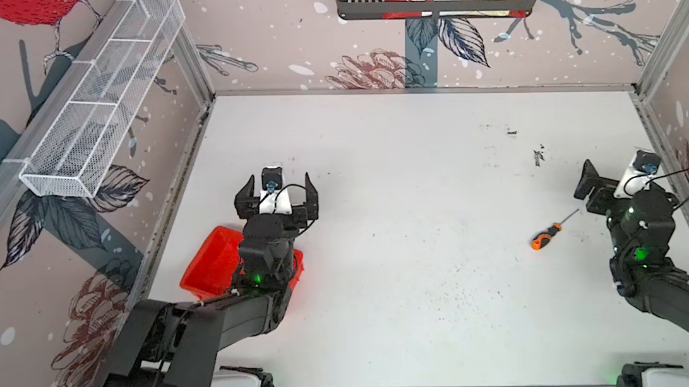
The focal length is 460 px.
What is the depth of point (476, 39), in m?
1.18
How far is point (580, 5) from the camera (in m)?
1.10
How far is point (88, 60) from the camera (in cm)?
78.2
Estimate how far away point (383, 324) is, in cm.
84.9
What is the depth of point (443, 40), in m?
1.17
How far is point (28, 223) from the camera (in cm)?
70.0
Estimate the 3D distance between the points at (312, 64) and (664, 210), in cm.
88.4
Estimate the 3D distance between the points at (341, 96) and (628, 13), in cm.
74.9
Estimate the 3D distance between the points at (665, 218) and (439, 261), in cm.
42.9
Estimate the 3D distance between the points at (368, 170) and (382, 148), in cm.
7.1
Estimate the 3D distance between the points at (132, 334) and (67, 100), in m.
0.44
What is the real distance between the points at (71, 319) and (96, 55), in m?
0.45
